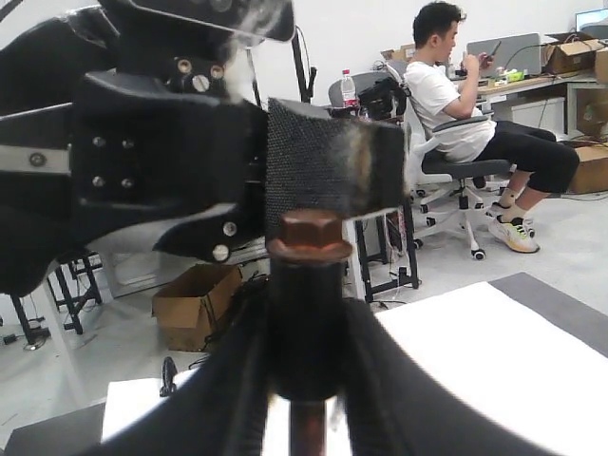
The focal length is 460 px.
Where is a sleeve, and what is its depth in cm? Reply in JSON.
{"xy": [433, 90], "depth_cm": 221.5}
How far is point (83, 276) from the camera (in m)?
2.76
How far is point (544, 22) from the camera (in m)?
4.38
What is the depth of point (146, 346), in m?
2.05
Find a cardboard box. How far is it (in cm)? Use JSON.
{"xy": [571, 54], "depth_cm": 306.3}
